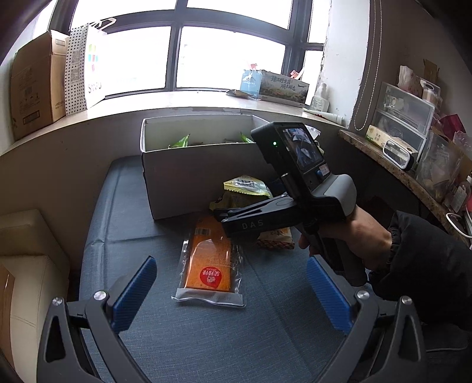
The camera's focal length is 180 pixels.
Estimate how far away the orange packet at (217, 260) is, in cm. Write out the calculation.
Physical size ≈ 8.0 cm
Endpoints: (182, 257), (240, 263)
Size in the image = √((240 - 182)² + (263 - 257)²) = 58 px
Distance from the camera = focal length · physical size / size in the image = 180 · 8.0 / 58 = 24.8 cm
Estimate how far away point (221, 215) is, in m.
0.23
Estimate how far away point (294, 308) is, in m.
0.20
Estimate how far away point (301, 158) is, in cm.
16.3
